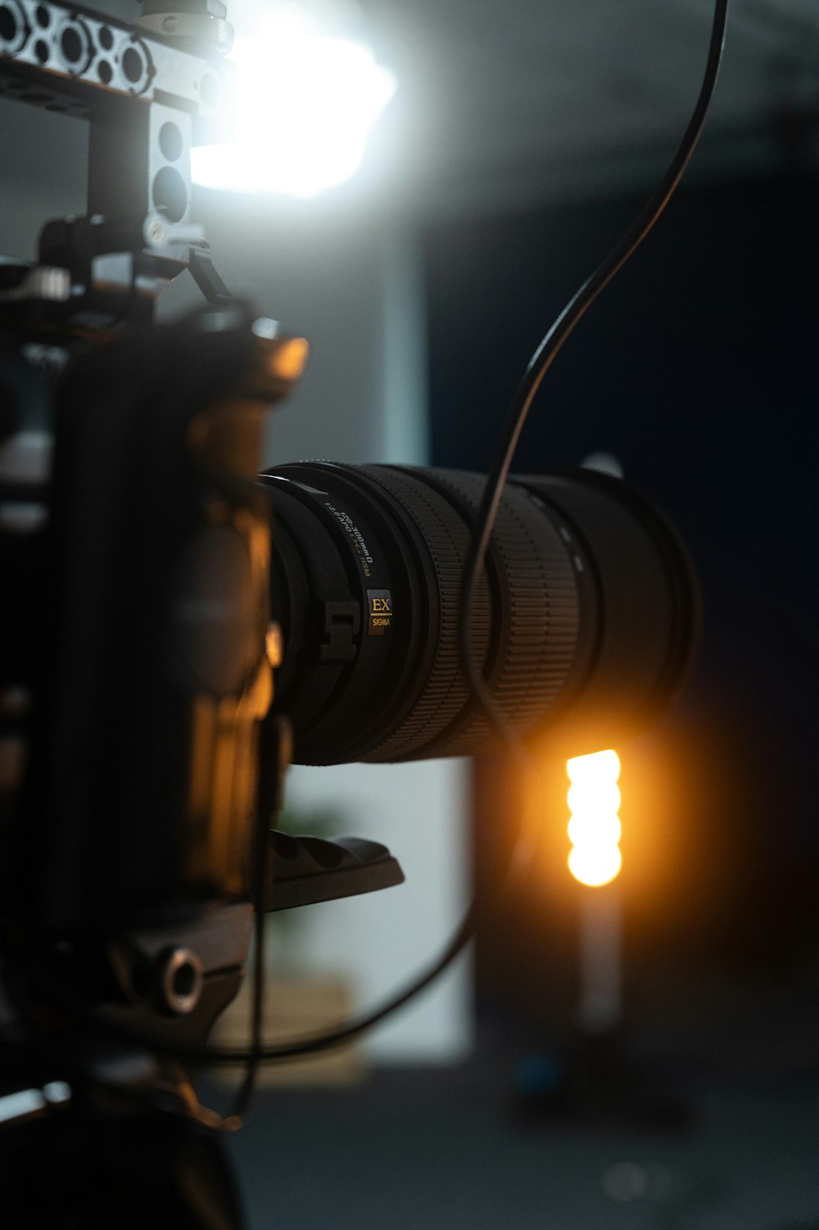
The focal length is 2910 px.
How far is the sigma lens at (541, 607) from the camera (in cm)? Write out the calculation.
Edges: (272, 613), (698, 613)
True span ≈ 11.5 cm
Apparent span = 698 − 272 = 426 px
Depth = focal length × true span / apparent span = 2910 × 11.5 / 426 = 78.6 cm
